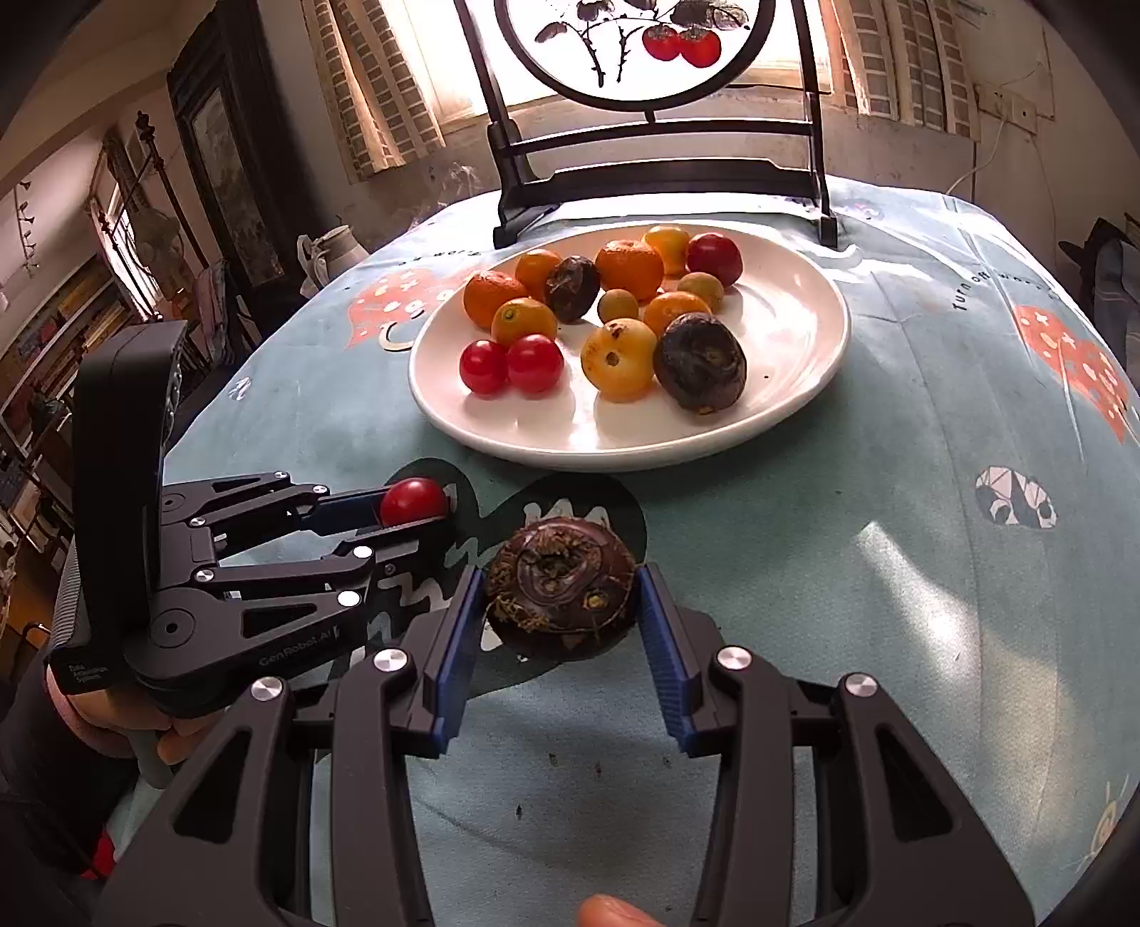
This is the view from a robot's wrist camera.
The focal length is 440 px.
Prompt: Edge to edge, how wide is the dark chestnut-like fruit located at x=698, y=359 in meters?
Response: 0.043

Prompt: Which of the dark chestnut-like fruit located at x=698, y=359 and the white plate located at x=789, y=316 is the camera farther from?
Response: white plate

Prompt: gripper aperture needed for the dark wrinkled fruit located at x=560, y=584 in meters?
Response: 0.038

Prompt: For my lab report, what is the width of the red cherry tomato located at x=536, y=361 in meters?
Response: 0.029

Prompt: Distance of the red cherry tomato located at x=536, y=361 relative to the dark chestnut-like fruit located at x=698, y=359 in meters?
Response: 0.081

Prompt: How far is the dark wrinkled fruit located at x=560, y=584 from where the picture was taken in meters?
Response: 0.108

